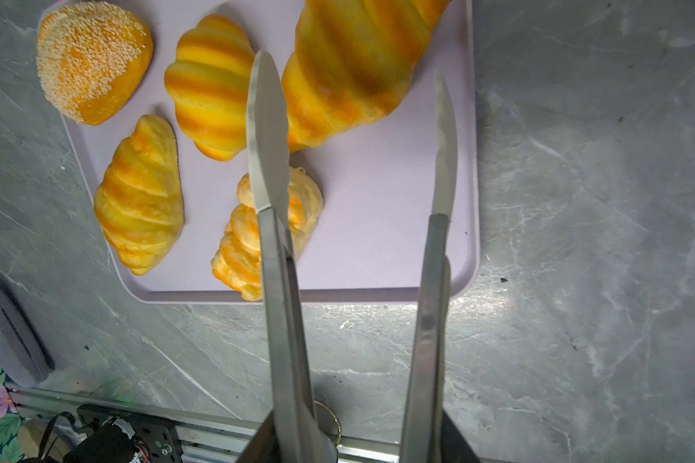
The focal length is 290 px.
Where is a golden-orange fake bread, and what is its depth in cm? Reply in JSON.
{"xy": [139, 208], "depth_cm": 25.6}
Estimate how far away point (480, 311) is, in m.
0.230
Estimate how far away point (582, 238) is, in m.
0.196
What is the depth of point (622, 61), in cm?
16.6
